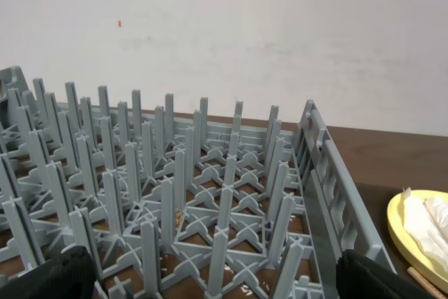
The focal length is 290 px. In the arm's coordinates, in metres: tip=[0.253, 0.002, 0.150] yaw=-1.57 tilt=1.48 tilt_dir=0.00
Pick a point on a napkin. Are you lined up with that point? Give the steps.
Napkin: pixel (440, 236)
Spot straight below the gripper: below the picture
Error right in the picture ≈ 0.271 m
Error up in the picture ≈ 0.172 m
Picture right, in the arm's axes = (cos(yaw), sin(yaw)) = (cos(-1.57), sin(-1.57)) = (0.001, -1.000)
Picture up, in the arm's axes = (-sin(yaw), cos(yaw)) = (1.000, 0.001)
Move = error right × picture right + error up × picture up = 0.271 × (0.001, -1.000) + 0.172 × (1.000, 0.001) = (0.172, -0.271) m
New position = tip + move = (0.253, 0.002) + (0.172, -0.271) = (0.425, -0.269) m
Distance to move = √(0.172² + (-0.271)²) = 0.321 m
Lined up (within 0.02 m)? 0.321 ≥ 0.02, so no
